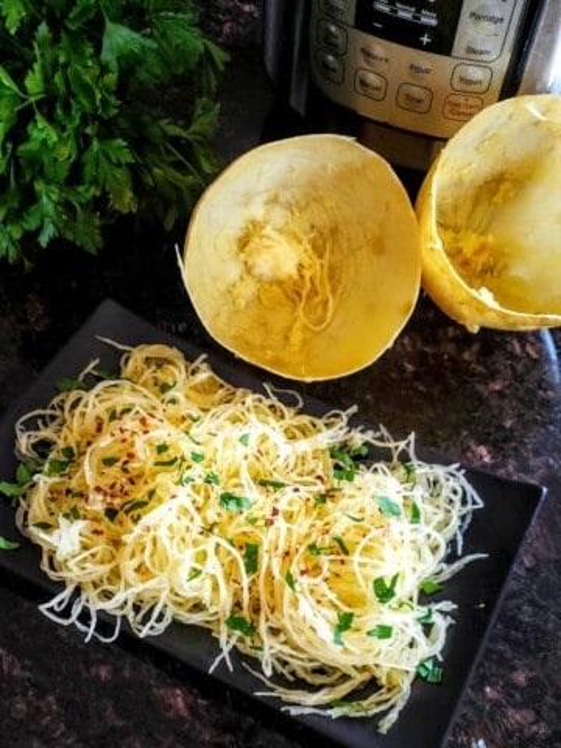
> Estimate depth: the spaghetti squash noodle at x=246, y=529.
Approximately 0.776 metres.
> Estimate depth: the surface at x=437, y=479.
Approximately 0.801 metres.
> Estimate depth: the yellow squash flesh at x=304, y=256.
Approximately 0.878 metres.
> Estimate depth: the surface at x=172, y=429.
Approximately 0.801 metres.
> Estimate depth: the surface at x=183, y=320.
Approximately 0.879 metres.
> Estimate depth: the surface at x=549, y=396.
Approximately 0.869 metres.
